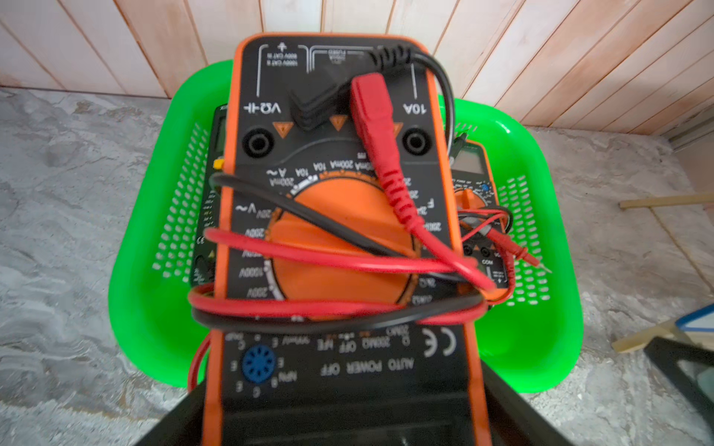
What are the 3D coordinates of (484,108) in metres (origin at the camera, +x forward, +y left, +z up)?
(0.279, -0.150, 0.125)

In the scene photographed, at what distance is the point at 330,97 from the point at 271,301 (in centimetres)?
5.9

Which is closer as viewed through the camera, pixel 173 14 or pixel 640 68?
pixel 173 14

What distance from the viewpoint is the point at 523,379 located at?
0.200 m

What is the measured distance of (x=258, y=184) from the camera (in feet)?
0.240

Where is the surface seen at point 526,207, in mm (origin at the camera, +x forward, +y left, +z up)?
(268, -189, 20)

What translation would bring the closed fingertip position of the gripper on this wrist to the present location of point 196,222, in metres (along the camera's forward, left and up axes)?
(0.127, 0.137, 0.056)

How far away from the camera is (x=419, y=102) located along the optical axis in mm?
86

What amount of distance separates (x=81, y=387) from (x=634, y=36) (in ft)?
2.322

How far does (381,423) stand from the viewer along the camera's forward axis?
2.56 inches

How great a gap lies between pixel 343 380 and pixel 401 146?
6.7 cm

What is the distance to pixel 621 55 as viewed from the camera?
340 mm

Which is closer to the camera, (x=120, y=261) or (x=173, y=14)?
(x=120, y=261)

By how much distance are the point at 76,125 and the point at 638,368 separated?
751mm

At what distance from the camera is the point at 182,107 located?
21.5 cm

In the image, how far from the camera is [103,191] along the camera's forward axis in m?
0.276

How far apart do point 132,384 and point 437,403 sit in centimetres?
28.9

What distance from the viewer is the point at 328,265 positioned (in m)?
0.066

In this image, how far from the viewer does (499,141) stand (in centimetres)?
28.8

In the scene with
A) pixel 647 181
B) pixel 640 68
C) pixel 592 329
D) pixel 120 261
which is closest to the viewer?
pixel 120 261

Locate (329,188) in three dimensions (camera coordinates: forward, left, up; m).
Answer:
(0.077, 0.007, 0.011)

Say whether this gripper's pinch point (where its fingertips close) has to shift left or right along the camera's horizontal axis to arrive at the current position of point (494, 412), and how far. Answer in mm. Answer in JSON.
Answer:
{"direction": "right", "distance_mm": 37}

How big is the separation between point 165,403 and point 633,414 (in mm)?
521

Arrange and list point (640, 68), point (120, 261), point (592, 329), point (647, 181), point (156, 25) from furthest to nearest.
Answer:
point (647, 181) → point (640, 68) → point (592, 329) → point (156, 25) → point (120, 261)

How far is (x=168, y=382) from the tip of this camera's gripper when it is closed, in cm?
13.8

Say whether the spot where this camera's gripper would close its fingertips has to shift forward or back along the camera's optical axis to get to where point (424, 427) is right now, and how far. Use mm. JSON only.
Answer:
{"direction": "back", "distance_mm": 30}
